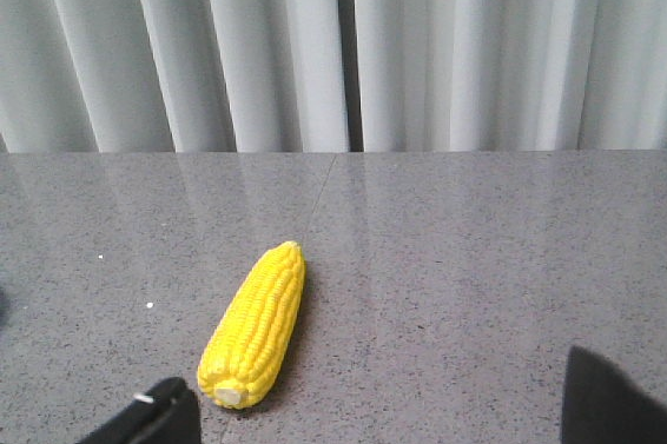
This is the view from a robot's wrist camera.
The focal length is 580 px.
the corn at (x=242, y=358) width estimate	4.9 cm
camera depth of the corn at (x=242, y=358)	36.9 cm
